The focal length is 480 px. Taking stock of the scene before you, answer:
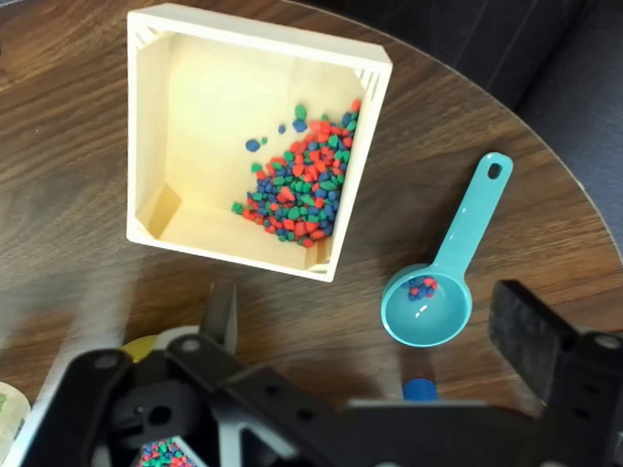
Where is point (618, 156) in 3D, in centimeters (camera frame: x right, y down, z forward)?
(58.4, -14.7, 95.9)

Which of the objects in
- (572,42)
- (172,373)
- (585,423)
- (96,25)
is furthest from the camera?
(572,42)

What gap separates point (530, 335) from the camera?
0.464 ft

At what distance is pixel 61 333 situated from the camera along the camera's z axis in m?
0.436

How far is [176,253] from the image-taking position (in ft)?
1.250

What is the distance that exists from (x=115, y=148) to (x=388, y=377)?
30.2 centimetres

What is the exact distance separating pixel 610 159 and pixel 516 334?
0.977 m

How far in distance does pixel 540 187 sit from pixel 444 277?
89 mm

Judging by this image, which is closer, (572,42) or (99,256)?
(99,256)

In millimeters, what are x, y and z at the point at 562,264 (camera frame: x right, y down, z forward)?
(183, 23, 364)

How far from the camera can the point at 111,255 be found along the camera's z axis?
1.267 ft

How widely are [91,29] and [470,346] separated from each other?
0.372 m

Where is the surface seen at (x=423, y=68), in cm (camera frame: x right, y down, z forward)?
(6.8, -10.2, 30.0)

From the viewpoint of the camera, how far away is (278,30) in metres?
0.284

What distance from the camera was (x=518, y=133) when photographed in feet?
1.042

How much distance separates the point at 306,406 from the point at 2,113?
352 millimetres

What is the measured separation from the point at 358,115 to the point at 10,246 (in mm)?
311

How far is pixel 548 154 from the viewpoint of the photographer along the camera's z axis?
32.3 cm

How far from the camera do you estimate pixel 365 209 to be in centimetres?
35.1

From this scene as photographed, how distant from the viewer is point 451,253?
34.8cm

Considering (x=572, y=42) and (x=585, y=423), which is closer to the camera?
(x=585, y=423)

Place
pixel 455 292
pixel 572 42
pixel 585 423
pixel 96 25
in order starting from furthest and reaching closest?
pixel 572 42, pixel 455 292, pixel 96 25, pixel 585 423
